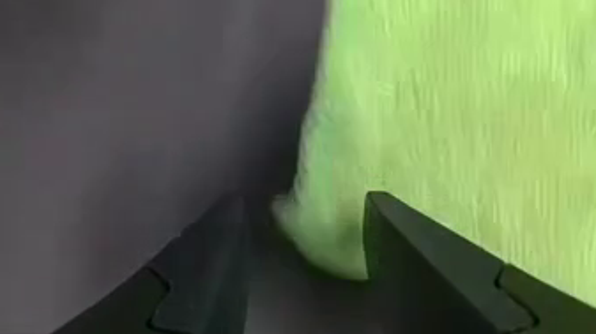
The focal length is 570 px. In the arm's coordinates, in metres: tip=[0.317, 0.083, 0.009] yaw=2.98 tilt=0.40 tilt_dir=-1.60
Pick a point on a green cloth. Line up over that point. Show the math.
Green cloth: pixel (566, 91)
Spot straight below the gripper: (307, 214)
Error right in the picture ≈ 0.055 m
Error up in the picture ≈ 0.026 m
Picture right, in the arm's axes = (cos(yaw), sin(yaw)) = (cos(2.98), sin(2.98)) = (-0.987, 0.161)
Picture up, in the arm's axes = (-sin(yaw), cos(yaw)) = (-0.161, -0.987)
Move = error right × picture right + error up × picture up = 0.055 × (-0.987, 0.161) + 0.026 × (-0.161, -0.987) = (-0.058, -0.017) m
Target = tip + move = (0.317, 0.083) + (-0.058, -0.017) = (0.259, 0.066) m
Length of the move = √((-0.058)² + (-0.017)²) = 0.060 m
Lined up already (within 0.02 m)? 0.060 ≥ 0.02, so no
